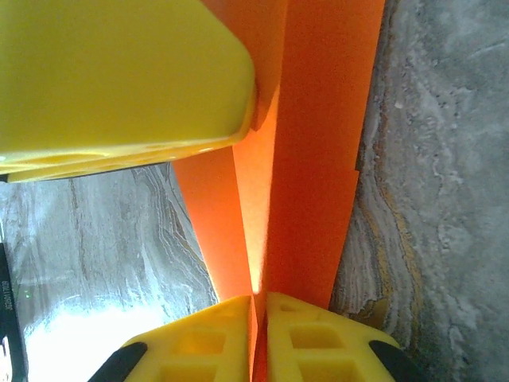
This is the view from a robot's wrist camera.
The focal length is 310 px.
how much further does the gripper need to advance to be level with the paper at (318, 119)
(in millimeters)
14mm
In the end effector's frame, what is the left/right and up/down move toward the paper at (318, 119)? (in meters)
0.016m to the right, 0.054m up
